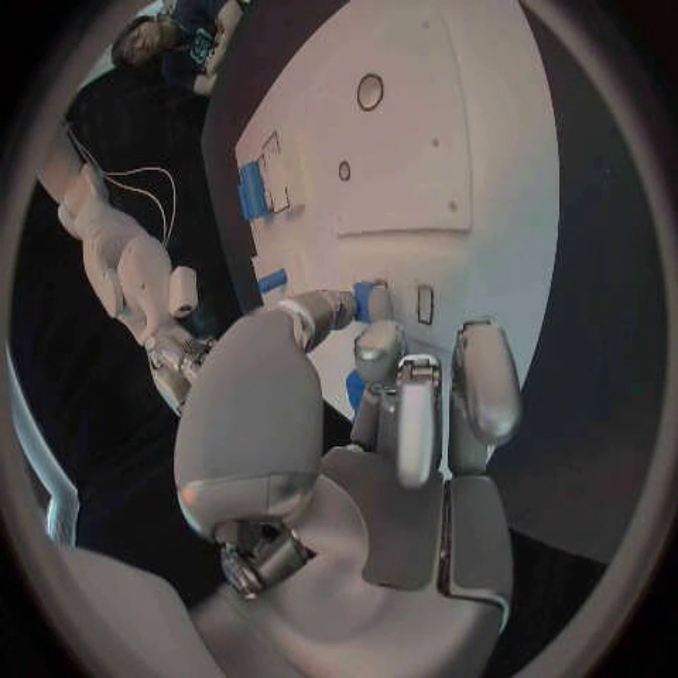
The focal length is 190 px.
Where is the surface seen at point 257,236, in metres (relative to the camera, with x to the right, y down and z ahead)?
(-0.152, -0.147, 0.305)

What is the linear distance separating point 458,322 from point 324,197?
0.146 m

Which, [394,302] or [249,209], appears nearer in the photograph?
[394,302]

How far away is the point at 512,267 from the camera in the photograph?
0.081m

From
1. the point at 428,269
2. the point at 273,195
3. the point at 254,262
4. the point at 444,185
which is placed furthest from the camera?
the point at 254,262

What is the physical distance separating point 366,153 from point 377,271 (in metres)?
0.077

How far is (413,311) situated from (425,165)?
8.5 cm

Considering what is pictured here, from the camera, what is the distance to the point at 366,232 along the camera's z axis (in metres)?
0.150

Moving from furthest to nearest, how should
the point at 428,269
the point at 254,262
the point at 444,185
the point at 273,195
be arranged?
the point at 254,262 → the point at 273,195 → the point at 428,269 → the point at 444,185

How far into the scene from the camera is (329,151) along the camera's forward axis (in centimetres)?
13.5

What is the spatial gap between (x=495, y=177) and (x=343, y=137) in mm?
111

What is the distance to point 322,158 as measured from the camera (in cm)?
14.4

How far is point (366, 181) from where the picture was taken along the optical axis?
12.4 centimetres

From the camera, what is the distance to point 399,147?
0.096 meters

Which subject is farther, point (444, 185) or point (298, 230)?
point (298, 230)

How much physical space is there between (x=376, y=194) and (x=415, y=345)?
0.100m

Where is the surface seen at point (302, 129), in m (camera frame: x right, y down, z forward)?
(-0.039, -0.167, 0.144)

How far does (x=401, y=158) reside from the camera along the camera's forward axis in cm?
9.9

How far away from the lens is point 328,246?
189 millimetres

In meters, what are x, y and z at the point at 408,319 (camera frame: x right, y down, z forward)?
(0.054, -0.013, 0.151)

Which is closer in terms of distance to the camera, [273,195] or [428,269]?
[428,269]

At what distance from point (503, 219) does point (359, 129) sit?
0.355 feet

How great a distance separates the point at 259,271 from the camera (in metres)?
0.350
